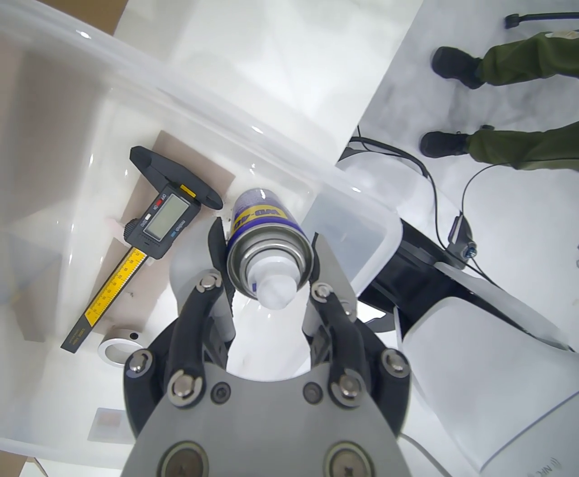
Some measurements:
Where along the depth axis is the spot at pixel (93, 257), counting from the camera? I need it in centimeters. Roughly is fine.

18 centimeters

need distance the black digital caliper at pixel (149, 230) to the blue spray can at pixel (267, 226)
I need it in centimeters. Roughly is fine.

11 centimeters

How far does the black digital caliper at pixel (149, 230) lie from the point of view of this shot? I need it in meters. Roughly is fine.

0.17 meters

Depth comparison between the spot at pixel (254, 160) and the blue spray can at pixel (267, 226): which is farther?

the spot at pixel (254, 160)

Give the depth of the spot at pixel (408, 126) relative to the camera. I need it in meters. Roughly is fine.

0.88 meters

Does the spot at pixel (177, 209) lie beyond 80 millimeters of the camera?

yes

